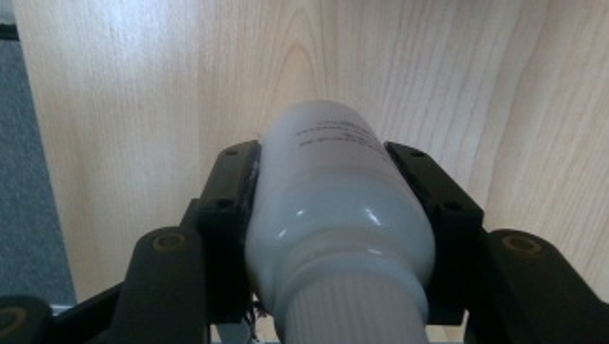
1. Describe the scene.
A black gripper holds a white bottle with a ribbed cap between its two jaws, above a light wood-grain surface. There is some small dark printing on the bottle. A blue-grey area, possibly the floor, is visible along the left edge.
2. camera-to-point (522, 155) minus camera-to-point (40, 80)? No need to be exact.
45 mm
3. depth of point (524, 210)
No need to be exact.
245 mm
4. How far does the white bottle @ (333, 216) lie from the point of view of this shot? No need to be exact.
72 mm
5. I need to know: is point (121, 216) nearer the camera than point (560, 280) is? Reply YES or NO.
NO
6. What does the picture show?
A white bottle held between the black jaws of a gripper over a light wood-grain surface.
